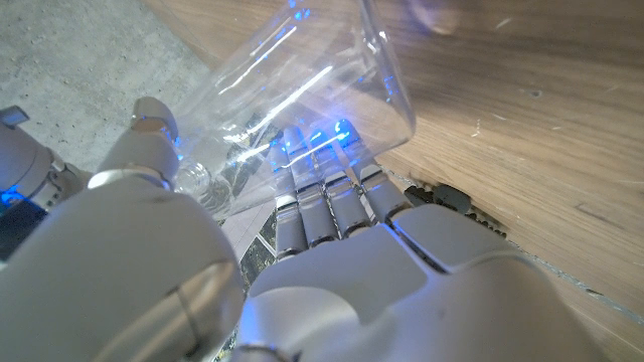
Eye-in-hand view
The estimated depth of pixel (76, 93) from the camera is 579 millimetres.
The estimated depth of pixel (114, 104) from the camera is 637 millimetres.
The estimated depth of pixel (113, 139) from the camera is 669 millimetres.
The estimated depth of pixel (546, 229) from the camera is 187 millimetres.
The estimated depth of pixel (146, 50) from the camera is 635 millimetres.
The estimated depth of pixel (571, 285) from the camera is 239 millimetres.
